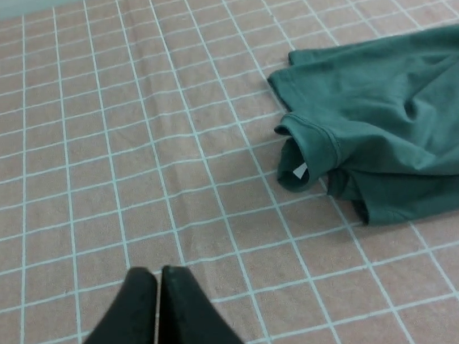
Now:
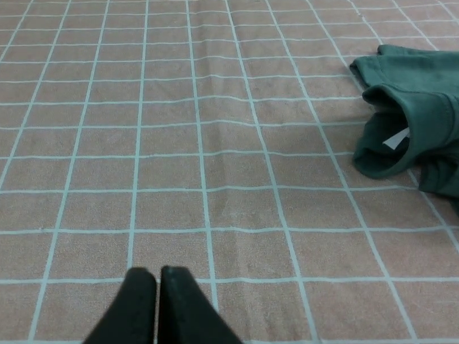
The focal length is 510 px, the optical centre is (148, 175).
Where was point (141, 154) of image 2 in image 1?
[122, 207]
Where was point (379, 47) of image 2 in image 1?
[290, 54]
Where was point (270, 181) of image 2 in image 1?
[220, 212]
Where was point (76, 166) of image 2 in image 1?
[76, 230]
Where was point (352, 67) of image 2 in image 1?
[269, 81]
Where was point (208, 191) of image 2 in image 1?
[178, 231]
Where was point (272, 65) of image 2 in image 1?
[207, 91]
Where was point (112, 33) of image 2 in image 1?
[69, 83]
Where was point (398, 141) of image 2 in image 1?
[302, 172]
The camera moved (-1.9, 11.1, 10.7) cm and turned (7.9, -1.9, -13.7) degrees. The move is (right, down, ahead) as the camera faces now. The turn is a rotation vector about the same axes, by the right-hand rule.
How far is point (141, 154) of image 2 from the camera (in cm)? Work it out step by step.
Same point in image 1: (122, 207)
Lens distortion: small
Corrected for the turn = (122, 207) rotated by (-7.9, 1.9, 13.7) degrees = (123, 273)
Parallax in y = 273 - 154 = 119 px
Pixels from centre = 273 - 175 = 98 px
Depth = (focal length × move down - pixels from centre × move ahead) / parallax = (510 × 11.1 - 98 × 10.7) / 119 = (5661 - 1048.6) / 119 = 4612.4 / 119 = 38.8 cm
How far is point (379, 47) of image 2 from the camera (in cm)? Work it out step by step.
Same point in image 1: (290, 54)
Lens distortion: small
Corrected for the turn = (290, 54) rotated by (-7.9, 1.9, 13.7) degrees = (322, 163)
Parallax in y = 163 - 47 = 116 px
Pixels from centre = 163 - 175 = -12 px
Depth = (focal length × move down - pixels from centre × move ahead) / parallax = (510 × 11.1 - (-12) × 10.7) / 116 = (5661 - (-128.4)) / 116 = 5789.4 / 116 = 49.9 cm
